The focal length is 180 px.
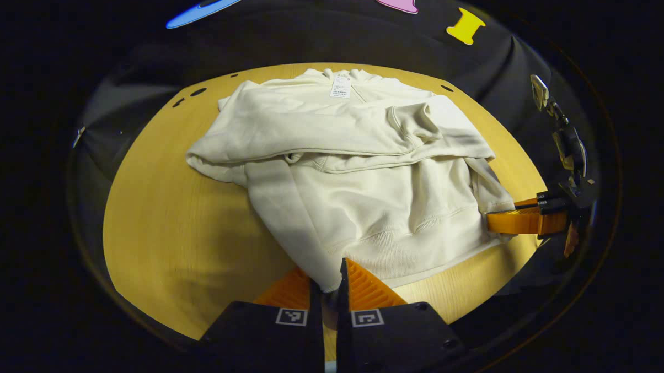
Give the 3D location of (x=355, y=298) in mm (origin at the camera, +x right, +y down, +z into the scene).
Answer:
(13, 70, 79)

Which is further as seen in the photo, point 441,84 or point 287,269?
point 441,84

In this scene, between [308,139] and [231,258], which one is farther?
[308,139]

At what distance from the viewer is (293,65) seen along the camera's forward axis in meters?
0.43

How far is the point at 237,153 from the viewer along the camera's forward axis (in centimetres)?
17.0

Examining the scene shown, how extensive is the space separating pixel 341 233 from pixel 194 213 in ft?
0.54

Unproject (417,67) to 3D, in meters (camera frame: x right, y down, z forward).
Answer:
(0.336, -0.530, 0.478)

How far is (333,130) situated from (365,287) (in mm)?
172

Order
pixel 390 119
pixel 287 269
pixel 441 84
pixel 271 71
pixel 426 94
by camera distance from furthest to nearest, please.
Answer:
pixel 441 84 → pixel 271 71 → pixel 426 94 → pixel 390 119 → pixel 287 269

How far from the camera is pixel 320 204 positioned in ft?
0.51

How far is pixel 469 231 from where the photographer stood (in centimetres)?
14.5

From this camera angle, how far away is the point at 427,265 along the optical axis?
0.12 meters

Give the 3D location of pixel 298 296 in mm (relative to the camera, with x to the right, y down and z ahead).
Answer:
(-19, 70, 80)

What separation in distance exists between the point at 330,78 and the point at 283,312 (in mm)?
452

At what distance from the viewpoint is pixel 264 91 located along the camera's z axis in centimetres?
24.2

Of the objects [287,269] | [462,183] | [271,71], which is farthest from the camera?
[271,71]

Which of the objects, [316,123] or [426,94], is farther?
[426,94]

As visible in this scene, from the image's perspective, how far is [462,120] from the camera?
0.26 metres

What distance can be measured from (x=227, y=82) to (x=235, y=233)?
50.4 cm

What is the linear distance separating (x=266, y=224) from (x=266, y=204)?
20mm

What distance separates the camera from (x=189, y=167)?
19.0 cm

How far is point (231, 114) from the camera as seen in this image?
0.744ft

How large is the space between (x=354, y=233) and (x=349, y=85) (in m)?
0.35
